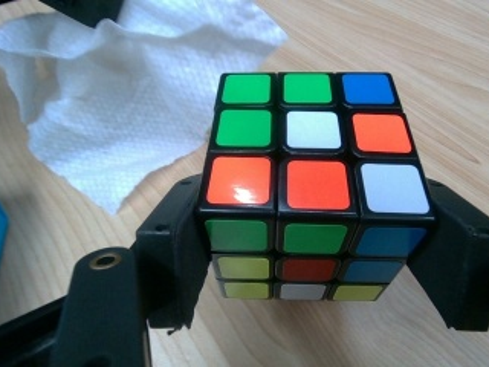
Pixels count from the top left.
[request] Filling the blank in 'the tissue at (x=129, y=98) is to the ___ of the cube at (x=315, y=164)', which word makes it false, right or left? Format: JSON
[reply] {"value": "right"}
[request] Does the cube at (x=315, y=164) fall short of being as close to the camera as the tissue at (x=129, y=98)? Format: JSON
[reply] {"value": "no"}
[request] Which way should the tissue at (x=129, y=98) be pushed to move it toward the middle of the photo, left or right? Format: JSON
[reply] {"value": "right"}
